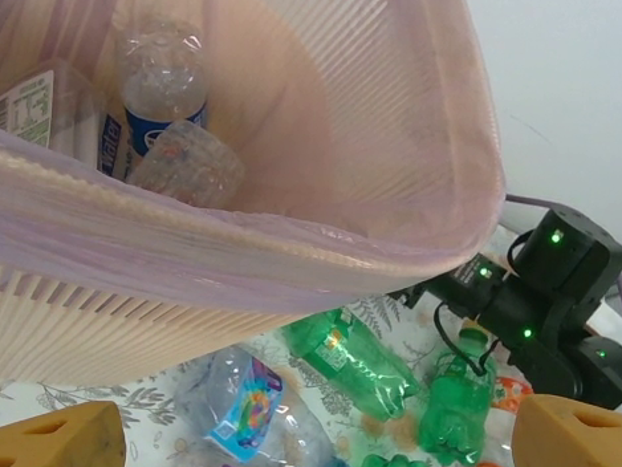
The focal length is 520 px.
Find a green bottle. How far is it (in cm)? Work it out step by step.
Pixel: (346, 354)
Edges: (332, 383), (373, 333)
Size in pixels = sqrt((373 - 332)^2 + (383 - 333)^2) = 65 px
Actual size ≈ 5.7 cm
Depth = focal length * actual size / size in pixels = 520 * 5.7 / 65 = 45.6 cm
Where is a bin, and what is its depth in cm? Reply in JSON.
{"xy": [154, 223], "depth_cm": 11.3}
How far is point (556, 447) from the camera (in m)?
0.078
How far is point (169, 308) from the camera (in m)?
0.187
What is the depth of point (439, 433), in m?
0.495
